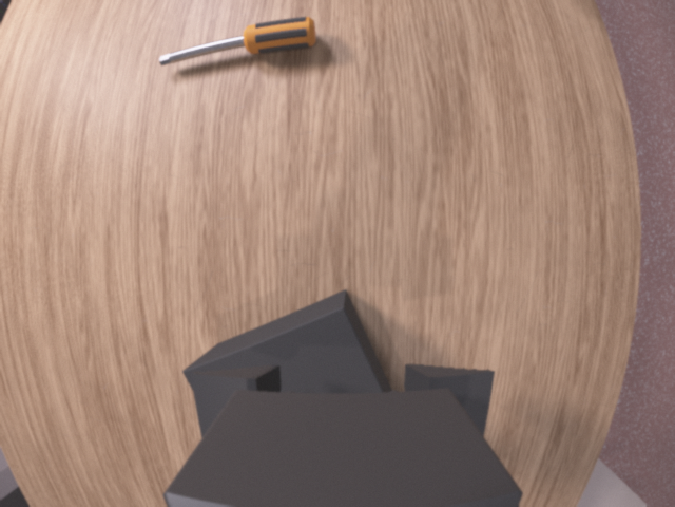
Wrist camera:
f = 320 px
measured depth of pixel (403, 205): 9 inches
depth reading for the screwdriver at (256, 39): 8 inches
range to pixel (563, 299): 8 inches
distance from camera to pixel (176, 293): 9 inches
